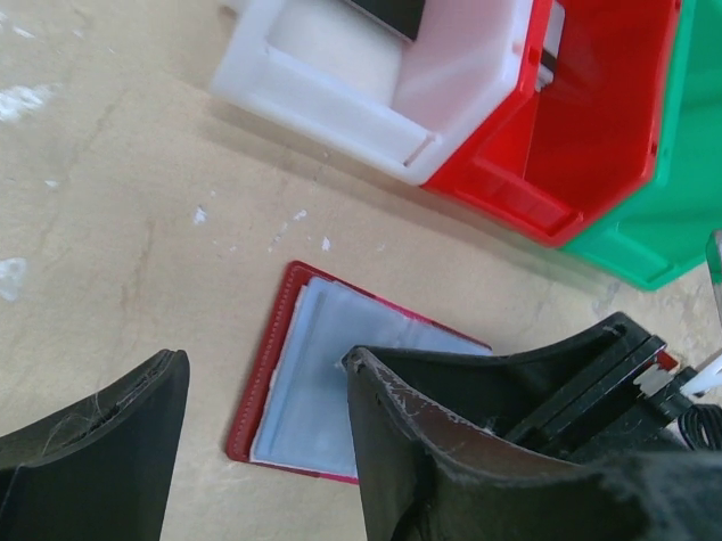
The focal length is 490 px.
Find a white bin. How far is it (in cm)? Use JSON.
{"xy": [382, 120], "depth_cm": 22.4}
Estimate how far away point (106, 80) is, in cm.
20.9
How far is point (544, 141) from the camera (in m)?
0.328
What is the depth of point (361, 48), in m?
0.268
